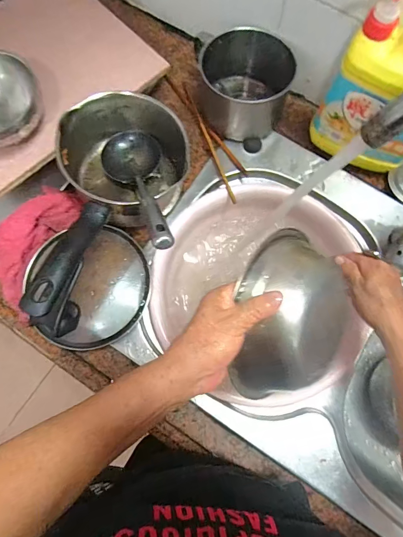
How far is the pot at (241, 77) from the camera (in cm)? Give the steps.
Endpoints: (242, 26), (242, 142)
Physical span ≈ 18.3 cm
Apparent span = 142 − 26 = 116 px
Focal length ≈ 350 px
Distance = focal length × physical span / apparent span = 350 × 18.3 / 116 = 55.2 cm
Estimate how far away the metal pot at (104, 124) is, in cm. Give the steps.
Endpoints: (123, 91), (123, 227)
Physical span ≈ 19.6 cm
Apparent span = 227 − 91 = 136 px
Distance = focal length × physical span / apparent span = 350 × 19.6 / 136 = 50.4 cm
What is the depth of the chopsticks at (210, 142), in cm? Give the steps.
Endpoints: (166, 74), (235, 202)
Physical span ≈ 23.9 cm
Apparent span = √((235 − 166)² + (202 − 74)²) = 145 px
Distance = focal length × physical span / apparent span = 350 × 23.9 / 145 = 57.7 cm
